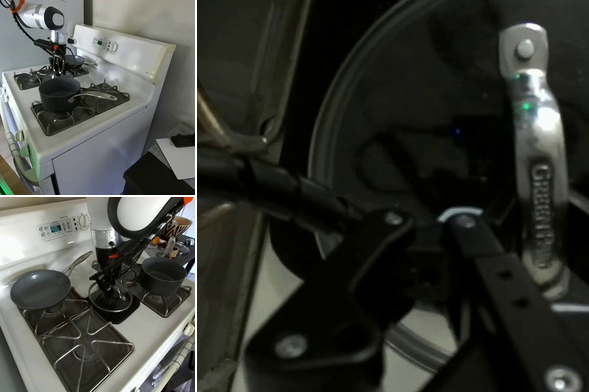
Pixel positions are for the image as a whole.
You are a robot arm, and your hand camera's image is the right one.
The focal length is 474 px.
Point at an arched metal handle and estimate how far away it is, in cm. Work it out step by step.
Position in the image: (538, 132)
Opposite edges: (515, 164), (567, 158)
Size in the image = √((567 − 515)² + (164 − 158)²) = 52 px
Actual size ≈ 1.6 cm
Distance from the camera = focal length × actual size / size in the image = 474 × 1.6 / 52 = 14.6 cm
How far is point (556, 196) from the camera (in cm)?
14.3
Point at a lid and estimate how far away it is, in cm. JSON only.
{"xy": [432, 76], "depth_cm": 18.8}
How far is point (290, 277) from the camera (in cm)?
24.2
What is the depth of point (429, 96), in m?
0.189
